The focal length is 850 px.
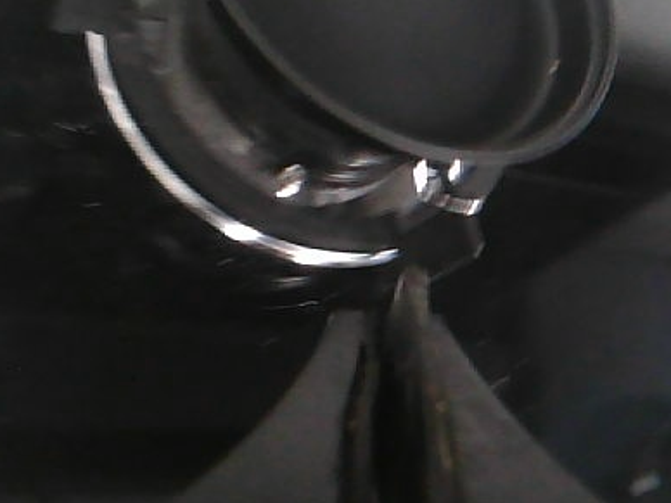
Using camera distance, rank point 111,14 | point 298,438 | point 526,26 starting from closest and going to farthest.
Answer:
point 298,438 < point 111,14 < point 526,26

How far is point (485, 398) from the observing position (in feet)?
0.308

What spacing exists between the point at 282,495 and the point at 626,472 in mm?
305

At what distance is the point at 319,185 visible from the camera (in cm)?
31.5

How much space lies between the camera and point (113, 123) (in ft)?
1.005

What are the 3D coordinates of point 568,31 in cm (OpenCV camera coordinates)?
(8.8, -8.3, 31.2)

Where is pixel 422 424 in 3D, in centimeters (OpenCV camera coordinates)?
(1.0, 1.9, 9.4)

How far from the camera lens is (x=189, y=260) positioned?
30.0cm

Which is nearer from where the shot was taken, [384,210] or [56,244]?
[56,244]

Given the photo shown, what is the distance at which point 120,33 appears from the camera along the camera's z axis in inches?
11.79

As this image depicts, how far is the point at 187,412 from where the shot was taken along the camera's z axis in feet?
0.928

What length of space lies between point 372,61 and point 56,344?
135 millimetres

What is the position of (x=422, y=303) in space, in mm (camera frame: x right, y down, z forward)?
(12, 7, 117)

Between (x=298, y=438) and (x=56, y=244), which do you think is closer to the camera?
(x=298, y=438)

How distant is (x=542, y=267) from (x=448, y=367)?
0.276m

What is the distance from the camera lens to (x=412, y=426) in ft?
0.322

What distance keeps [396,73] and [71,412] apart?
148 mm

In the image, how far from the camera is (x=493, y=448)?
8.3cm

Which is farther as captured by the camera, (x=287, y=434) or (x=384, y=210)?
(x=384, y=210)

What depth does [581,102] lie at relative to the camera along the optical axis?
0.288 metres

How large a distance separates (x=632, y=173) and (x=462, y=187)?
0.172m

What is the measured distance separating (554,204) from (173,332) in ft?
0.604

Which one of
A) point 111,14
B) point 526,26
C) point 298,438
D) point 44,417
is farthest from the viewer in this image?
point 526,26
